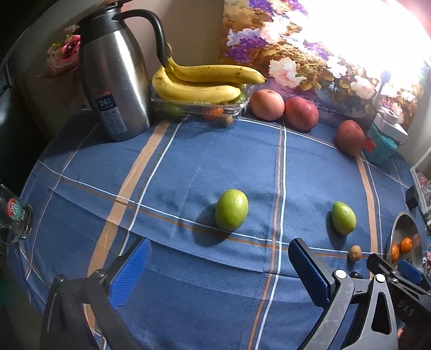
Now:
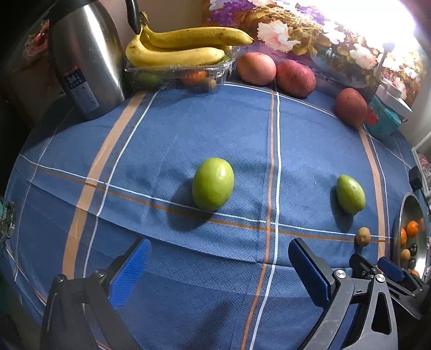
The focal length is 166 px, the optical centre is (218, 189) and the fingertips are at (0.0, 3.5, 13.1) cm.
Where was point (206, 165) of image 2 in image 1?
[227, 195]
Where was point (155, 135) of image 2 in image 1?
[182, 164]
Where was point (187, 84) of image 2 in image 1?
[208, 118]
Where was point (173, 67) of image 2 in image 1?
[197, 103]
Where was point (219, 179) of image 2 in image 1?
[238, 207]
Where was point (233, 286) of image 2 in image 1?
[245, 291]
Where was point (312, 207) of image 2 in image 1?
[311, 229]
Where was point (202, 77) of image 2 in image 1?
[221, 114]
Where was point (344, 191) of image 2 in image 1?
[337, 215]
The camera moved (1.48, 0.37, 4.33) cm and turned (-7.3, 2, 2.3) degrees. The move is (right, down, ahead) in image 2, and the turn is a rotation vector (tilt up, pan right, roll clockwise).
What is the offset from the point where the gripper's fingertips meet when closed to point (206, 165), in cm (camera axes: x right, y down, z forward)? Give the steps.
Same point in image 1: (227, 195)
Lens distortion: small
Without the rotation = (227, 195) rotated by (7.3, -2, -2.3) degrees = (221, 174)
Shift in x = 221 - 206 = 15 px
Pixels from centre = 221 - 218 = 3 px
Depth = (focal length × move right - pixels from centre × move ahead) / shift = (166 × 1.48 - 3 × 4.33) / 15 = (245.68 - 12.99) / 15 = 232.69 / 15 = 15.5 cm
Right of the camera = (x - centre x) × depth / focal length = (206 - 218) × 15.5 / 166 = -1.1 cm
Down from the camera = (y - centre y) × depth / focal length = (165 - 189) × 15.5 / 166 = -2.2 cm
From the fingertips = (right, down, depth) - fingertips = (-1.1, -2.2, 15.5) - (0.0, 3.5, 13.1) = (-1.1, -5.7, 2.4) cm
Between the fingers? no
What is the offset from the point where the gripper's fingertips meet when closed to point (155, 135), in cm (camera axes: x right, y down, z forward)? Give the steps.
Same point in image 1: (182, 164)
Lens distortion: too large to triangulate
Depth ≈ 20.0 cm
Right of the camera ≈ -8.3 cm
Down from the camera ≈ -7.2 cm
From the fingertips = (right, down, depth) - fingertips = (-8.3, -7.2, 20.0) - (0.0, 3.5, 13.1) = (-8.3, -10.7, 6.9) cm
Between the fingers? no
